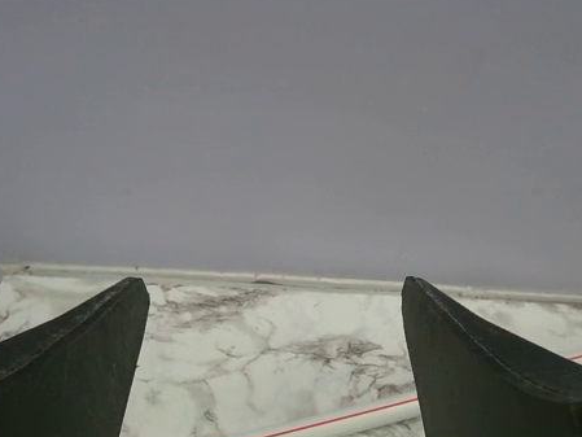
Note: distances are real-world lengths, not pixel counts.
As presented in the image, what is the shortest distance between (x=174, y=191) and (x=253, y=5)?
0.698 ft

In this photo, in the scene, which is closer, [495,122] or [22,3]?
[22,3]

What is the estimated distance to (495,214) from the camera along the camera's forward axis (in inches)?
21.02

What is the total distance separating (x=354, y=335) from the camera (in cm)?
57.6

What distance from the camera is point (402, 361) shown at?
0.560 metres

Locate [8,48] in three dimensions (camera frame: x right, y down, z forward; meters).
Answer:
(-0.221, -0.133, 0.399)

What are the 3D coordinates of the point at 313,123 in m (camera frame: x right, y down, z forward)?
(0.019, -0.083, 0.448)

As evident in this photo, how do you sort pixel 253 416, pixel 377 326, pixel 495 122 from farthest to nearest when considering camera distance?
pixel 377 326 → pixel 253 416 → pixel 495 122

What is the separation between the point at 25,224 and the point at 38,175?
0.275ft

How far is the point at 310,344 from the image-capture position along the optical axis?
562 mm

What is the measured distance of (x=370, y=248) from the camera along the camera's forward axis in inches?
22.75

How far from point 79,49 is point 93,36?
1.9cm

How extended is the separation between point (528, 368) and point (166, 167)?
0.445 metres

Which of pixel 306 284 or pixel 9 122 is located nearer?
pixel 9 122

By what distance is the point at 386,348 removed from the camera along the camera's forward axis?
1.869 feet

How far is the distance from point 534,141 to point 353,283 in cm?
26.3

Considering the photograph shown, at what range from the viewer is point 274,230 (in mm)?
558

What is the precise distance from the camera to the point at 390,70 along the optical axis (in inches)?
16.03

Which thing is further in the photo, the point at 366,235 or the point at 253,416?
the point at 366,235

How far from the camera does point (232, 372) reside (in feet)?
1.741

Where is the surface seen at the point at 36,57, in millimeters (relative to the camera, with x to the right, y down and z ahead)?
(-202, -128, 405)

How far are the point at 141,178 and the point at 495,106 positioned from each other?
0.334 metres

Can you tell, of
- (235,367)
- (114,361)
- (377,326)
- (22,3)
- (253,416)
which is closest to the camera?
(114,361)
